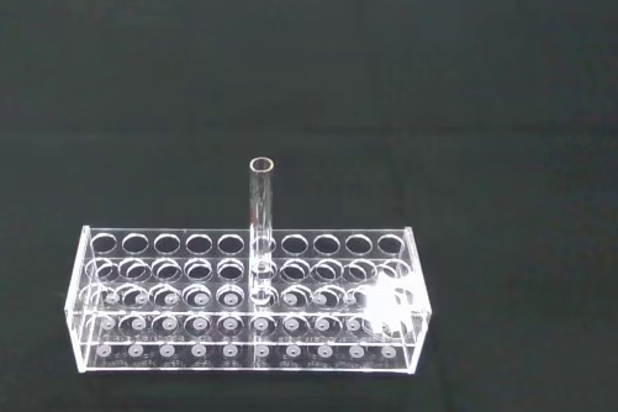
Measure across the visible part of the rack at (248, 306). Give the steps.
Physical span ~ 24.8 cm
Opposite edges: (74, 264), (420, 266)
Apparent span = sqrt((420 - 74)**2 + (266 - 264)**2) = 346 px
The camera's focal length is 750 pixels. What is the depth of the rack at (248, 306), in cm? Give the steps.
Depth = focal length * physical span / apparent span = 750 * 24.8 / 346 = 53.8 cm
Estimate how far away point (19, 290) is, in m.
0.62
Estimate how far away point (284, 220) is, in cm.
68.0
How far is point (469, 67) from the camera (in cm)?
86.3
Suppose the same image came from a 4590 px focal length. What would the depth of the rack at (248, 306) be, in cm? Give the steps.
Depth = focal length * physical span / apparent span = 4590 * 24.8 / 346 = 329.0 cm
